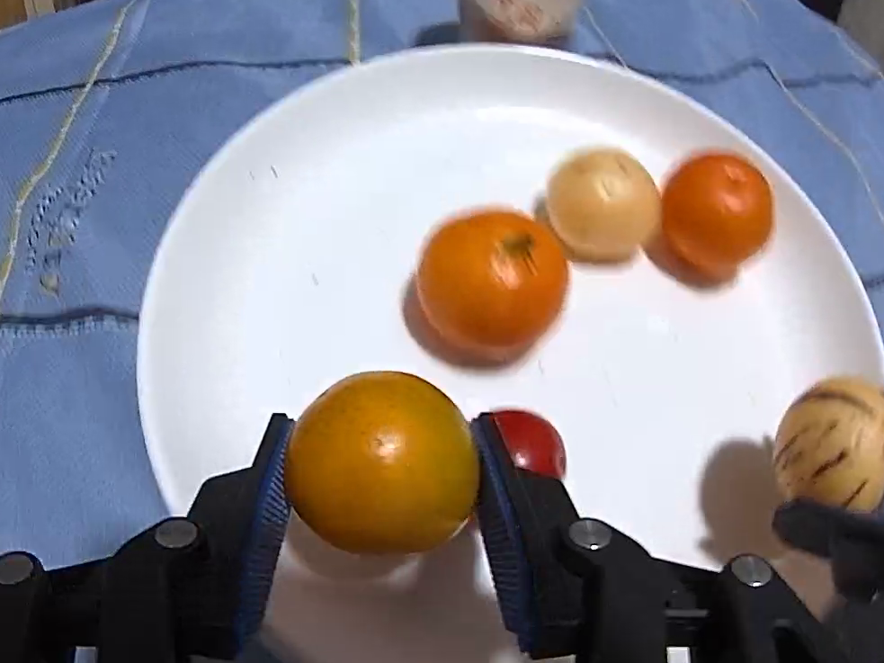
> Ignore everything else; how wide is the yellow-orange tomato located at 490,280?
0.044 metres
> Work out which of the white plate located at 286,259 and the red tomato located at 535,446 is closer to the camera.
the red tomato
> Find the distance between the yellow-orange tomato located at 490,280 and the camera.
0.150 metres
